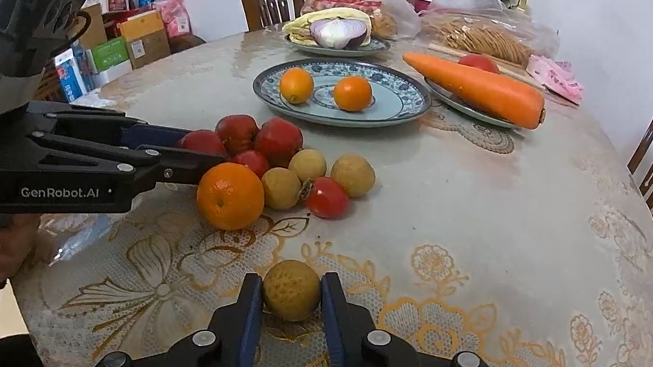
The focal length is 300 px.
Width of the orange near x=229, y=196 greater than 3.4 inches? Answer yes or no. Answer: No.
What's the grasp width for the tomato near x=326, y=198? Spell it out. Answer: One inch.
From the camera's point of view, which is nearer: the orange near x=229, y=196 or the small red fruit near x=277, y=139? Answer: The orange.
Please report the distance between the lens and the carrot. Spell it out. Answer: Nine inches.
